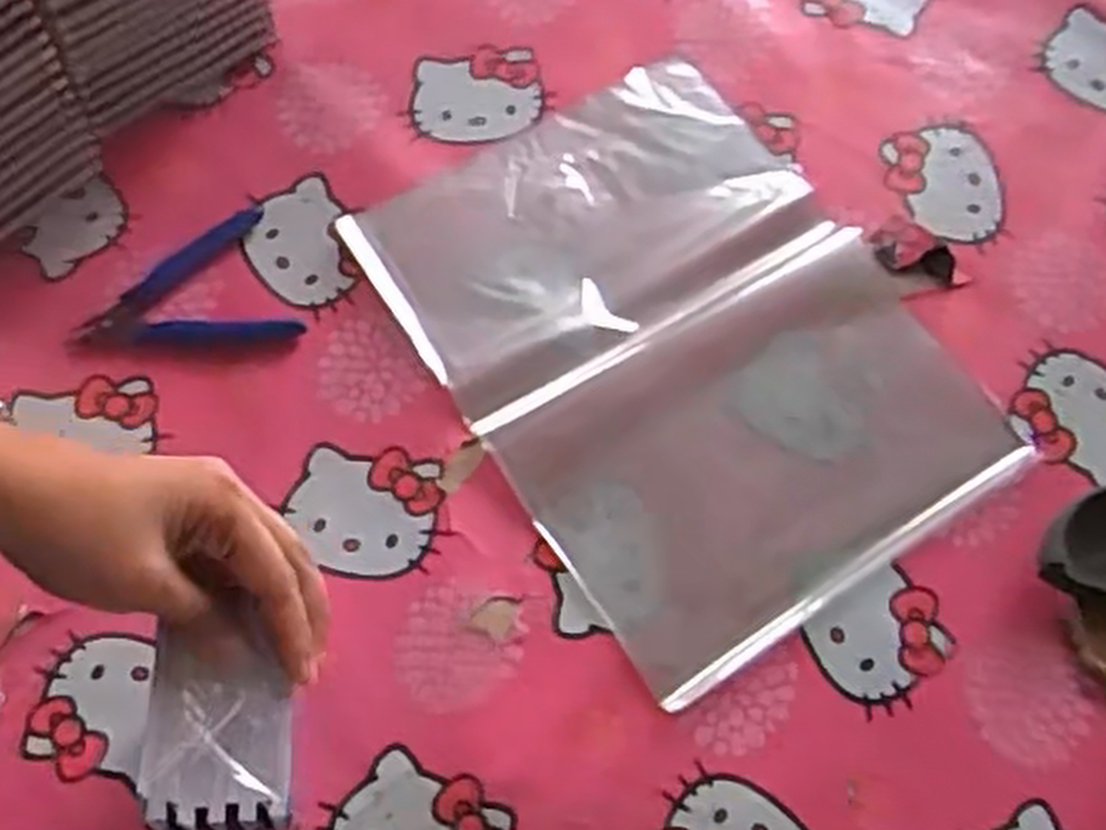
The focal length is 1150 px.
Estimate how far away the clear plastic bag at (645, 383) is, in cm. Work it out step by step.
Edge pixels: (546, 115), (860, 580)
Real size across the view ≈ 31.8 cm
Size in pixels = √((860 − 546)² + (580 − 115)²) = 561 px
Depth = focal length × real size / size in pixels = 1150 × 31.8 / 561 = 65.2 cm
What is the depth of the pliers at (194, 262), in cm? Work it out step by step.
Edge pixels: (75, 339), (305, 326)
Real size across the view ≈ 13.3 cm
Size in pixels = √((305 − 75)² + (339 − 326)²) = 230 px
Depth = focal length × real size / size in pixels = 1150 × 13.3 / 230 = 66.5 cm
